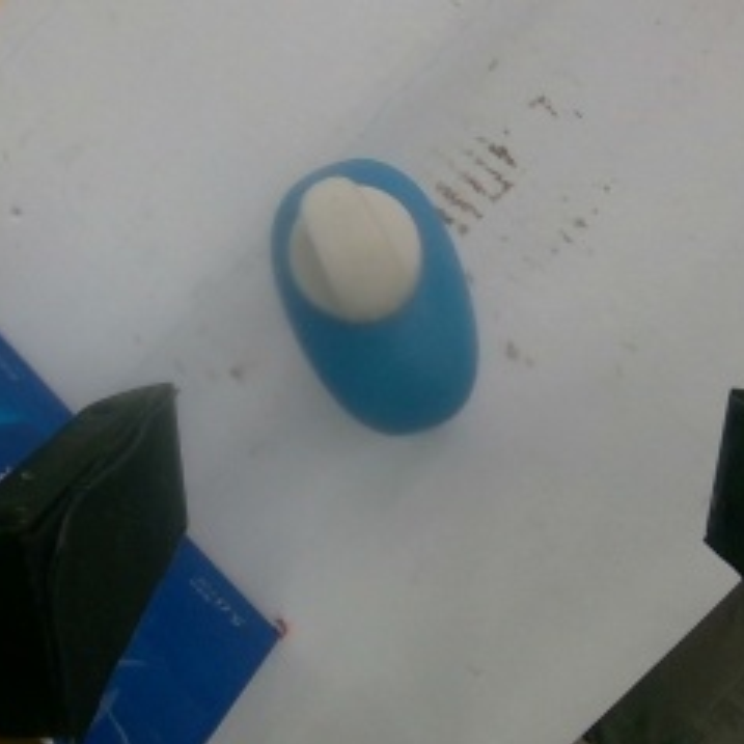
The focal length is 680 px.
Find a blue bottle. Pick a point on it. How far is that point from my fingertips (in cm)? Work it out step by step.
Where the fingertips would meet: pixel (434, 418), depth ~ 11.4 cm
Blue bottle: pixel (381, 297), depth ~ 16.7 cm
Ahead = object depth - fingertip depth = 16.7 - 11.4 = 5.3 cm
Right of the fingertips ~ -0.9 cm
Down from the fingertips ~ -2.6 cm
Distance = sqrt(ahead**2 + right**2 + down**2) = sqrt(5.3**2 + (-0.9)**2 + (-2.6)**2) = 6.0 cm
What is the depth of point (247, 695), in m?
0.355
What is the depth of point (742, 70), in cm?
34.8
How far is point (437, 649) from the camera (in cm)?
34.8
